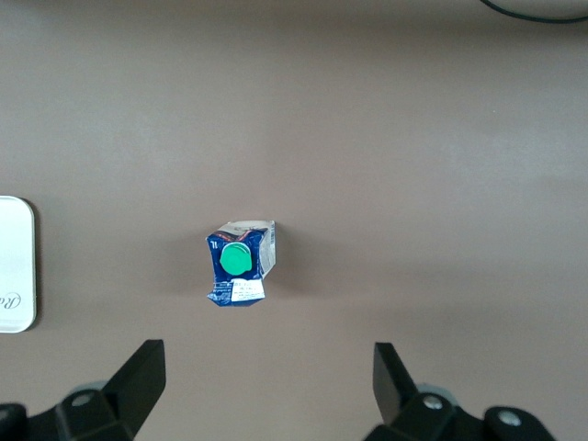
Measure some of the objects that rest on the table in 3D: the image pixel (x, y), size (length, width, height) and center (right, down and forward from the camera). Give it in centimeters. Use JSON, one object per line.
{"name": "blue milk carton", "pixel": [243, 253], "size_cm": [7.5, 6.2, 19.8], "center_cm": [-5.8, 4.2, 46.6]}

